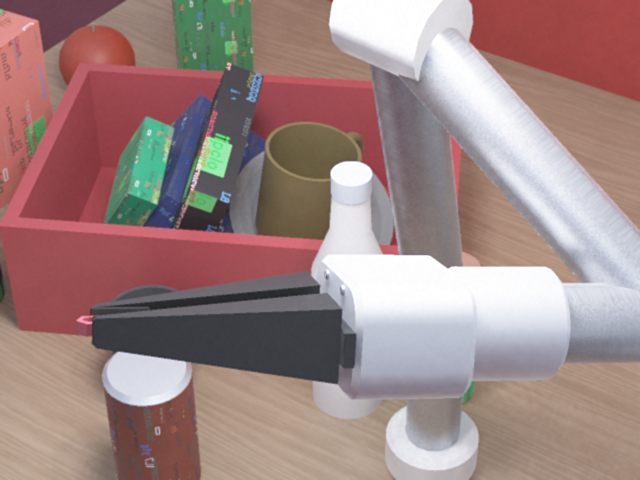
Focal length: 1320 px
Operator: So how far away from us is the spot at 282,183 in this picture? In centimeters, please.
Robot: 112.5
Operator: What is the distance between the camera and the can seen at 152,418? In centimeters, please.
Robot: 95.6
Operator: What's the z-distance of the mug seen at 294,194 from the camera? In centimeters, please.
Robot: 112.5
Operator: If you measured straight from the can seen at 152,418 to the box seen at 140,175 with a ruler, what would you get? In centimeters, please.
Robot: 27.7
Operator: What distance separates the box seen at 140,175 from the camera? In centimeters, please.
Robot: 115.8
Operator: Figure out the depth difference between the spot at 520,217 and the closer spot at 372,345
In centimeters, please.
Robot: 67.1
